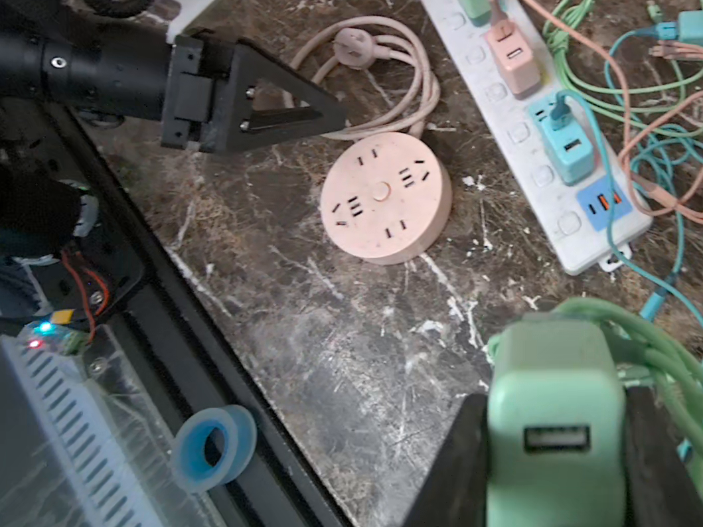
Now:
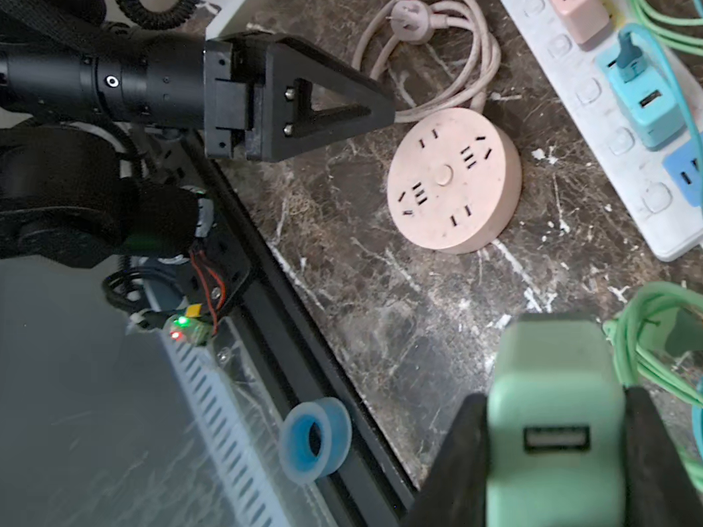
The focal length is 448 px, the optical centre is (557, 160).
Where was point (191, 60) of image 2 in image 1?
[149, 51]
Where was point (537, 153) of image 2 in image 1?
[467, 180]
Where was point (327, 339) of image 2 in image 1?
[233, 346]
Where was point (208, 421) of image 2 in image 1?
[67, 439]
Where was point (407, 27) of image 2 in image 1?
[352, 53]
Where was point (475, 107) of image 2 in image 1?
[414, 134]
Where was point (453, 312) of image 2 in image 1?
[377, 318]
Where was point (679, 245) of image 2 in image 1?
[583, 262]
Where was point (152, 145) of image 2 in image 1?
[14, 131]
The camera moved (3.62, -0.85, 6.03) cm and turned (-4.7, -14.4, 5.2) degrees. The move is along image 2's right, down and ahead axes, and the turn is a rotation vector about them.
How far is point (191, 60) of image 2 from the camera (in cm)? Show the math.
Same point in image 1: (149, 51)
Lens distortion: small
With the camera's turn undone = (149, 51) rotated by (4.7, 14.4, -5.2) degrees = (307, 61)
Parallax in x = 307 − 191 = 116 px
Pixels from centre = 307 − 557 = -250 px
Depth = (focal length × move right − pixels from centre × move ahead) ÷ parallax = (448 × 3.62 − (-250) × 6.03) ÷ 116 = (1621.76 − (-1507.5)) ÷ 116 = 3129.26 ÷ 116 = 27.0 cm
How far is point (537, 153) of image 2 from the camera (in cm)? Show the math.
Same point in image 1: (467, 180)
Lens distortion: small
With the camera's turn undone = (467, 180) rotated by (4.7, 14.4, -5.2) degrees = (581, 146)
Parallax in x = 581 − 537 = 44 px
Pixels from centre = 581 − 557 = 24 px
Depth = (focal length × move right − pixels from centre × move ahead) ÷ parallax = (448 × 3.62 − 24 × 6.03) ÷ 44 = (1621.76 − 144.72) ÷ 44 = 1477.04 ÷ 44 = 33.6 cm
